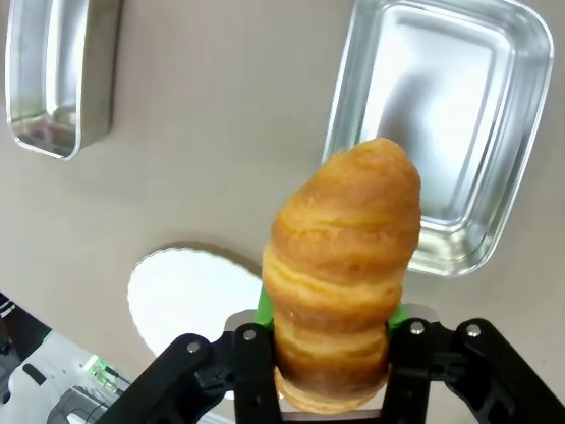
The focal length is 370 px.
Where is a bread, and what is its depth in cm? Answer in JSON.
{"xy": [345, 234], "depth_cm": 9.7}
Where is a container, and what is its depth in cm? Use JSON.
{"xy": [445, 74], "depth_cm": 24.6}
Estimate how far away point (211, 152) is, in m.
0.313
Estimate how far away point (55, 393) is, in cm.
51.0
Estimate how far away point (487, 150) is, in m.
0.253
